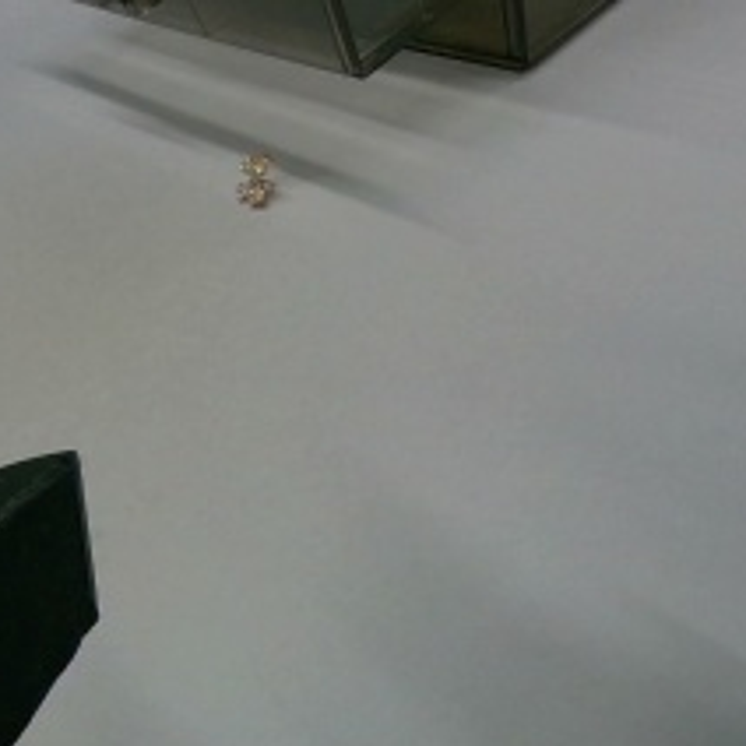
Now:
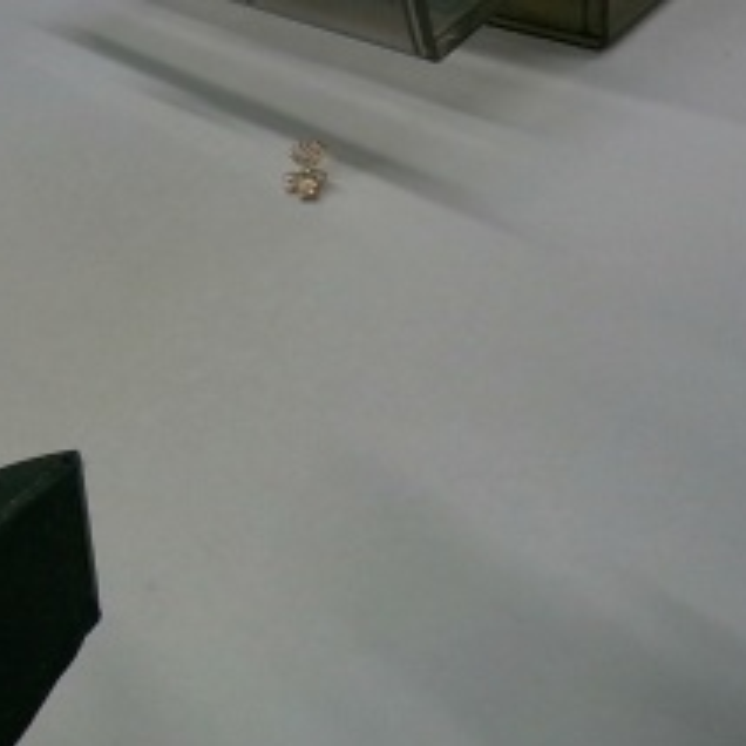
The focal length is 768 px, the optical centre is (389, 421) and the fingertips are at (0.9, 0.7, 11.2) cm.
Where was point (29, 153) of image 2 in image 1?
[12, 175]
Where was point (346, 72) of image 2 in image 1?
[298, 97]
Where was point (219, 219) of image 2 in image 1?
[179, 227]
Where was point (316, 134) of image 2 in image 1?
[267, 150]
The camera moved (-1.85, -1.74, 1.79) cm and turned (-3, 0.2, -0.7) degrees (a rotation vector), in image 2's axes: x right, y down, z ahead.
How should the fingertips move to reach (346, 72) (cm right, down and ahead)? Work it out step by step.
Match in image 1: (298, 97)
Lens distortion: small
With the camera's turn undone = (298, 97) rotated by (3, -0.2, 0.7) degrees = (297, 47)
Parallax in x = 297 - 346 = -49 px
Pixels from centre = 297 - 389 = -92 px
Depth = (focal length * move right - pixels from centre * move ahead) / parallax = (768 * (-1.85) - (-92) * 1.79) / (-49) = (-1420.8 - (-164.68)) / (-49) = -1256.12 / (-49) = 25.6 cm
Right of the camera = (x - centre x) * depth / focal length = (346 - 389) * 25.6 / 768 = -1.4 cm
Down from the camera = (y - centre y) * depth / focal length = (72 - 421) * 25.6 / 768 = -11.6 cm
From the fingertips = (right, down, depth) - fingertips = (-1.4, -11.6, 25.6) - (0.9, 0.7, 11.2) = (-2.3, -12.3, 14.4) cm
If I closed now, would that point be between the fingertips? no
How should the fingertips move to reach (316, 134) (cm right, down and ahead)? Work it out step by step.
Match in image 1: (267, 150)
Lens distortion: small
With the camera's turn undone = (267, 150) rotated by (3, -0.2, 0.7) degrees = (265, 102)
Parallax in x = 265 - 316 = -51 px
Pixels from centre = 265 - 389 = -124 px
Depth = (focal length * move right - pixels from centre * move ahead) / parallax = (768 * (-1.85) - (-124) * 1.79) / (-51) = (-1420.8 - (-221.96)) / (-51) = -1198.84 / (-51) = 23.5 cm
Right of the camera = (x - centre x) * depth / focal length = (316 - 389) * 23.5 / 768 = -2.2 cm
Down from the camera = (y - centre y) * depth / focal length = (134 - 421) * 23.5 / 768 = -8.8 cm
From the fingertips = (right, down, depth) - fingertips = (-2.2, -8.8, 23.5) - (0.9, 0.7, 11.2) = (-3.1, -9.5, 12.3) cm
If I closed now, would that point be between the fingertips? no
